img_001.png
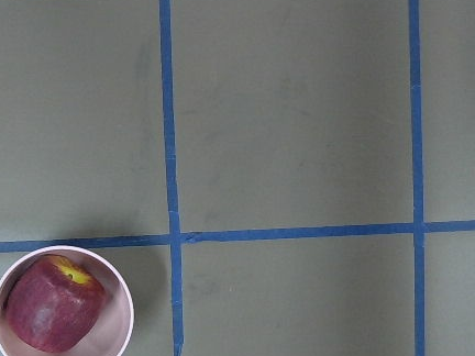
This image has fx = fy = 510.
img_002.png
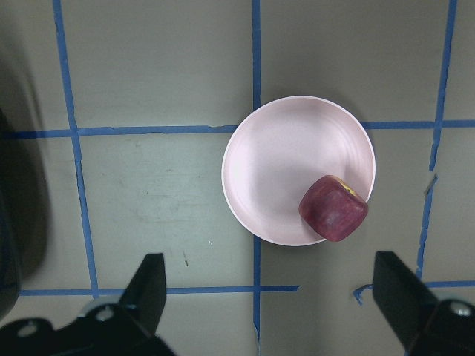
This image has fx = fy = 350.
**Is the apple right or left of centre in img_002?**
right

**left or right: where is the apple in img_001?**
left

